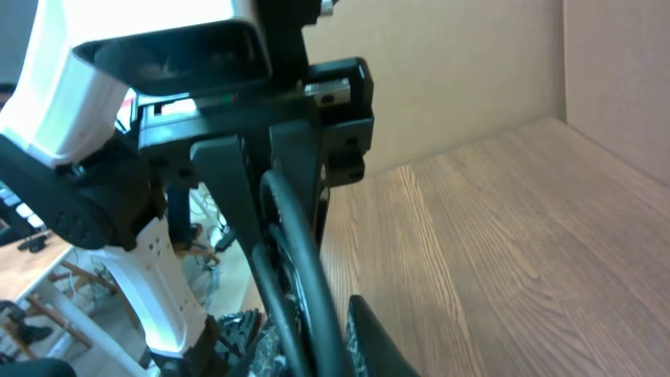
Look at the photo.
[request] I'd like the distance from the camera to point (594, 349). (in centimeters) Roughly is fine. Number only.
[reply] 41
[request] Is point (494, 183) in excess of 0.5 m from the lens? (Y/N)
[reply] Y.
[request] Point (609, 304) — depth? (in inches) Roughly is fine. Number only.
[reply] 17
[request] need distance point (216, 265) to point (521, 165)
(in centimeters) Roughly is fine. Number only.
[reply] 224
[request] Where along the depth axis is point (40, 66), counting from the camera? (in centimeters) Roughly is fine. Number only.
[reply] 24
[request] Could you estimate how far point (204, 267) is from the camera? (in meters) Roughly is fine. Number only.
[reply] 2.51
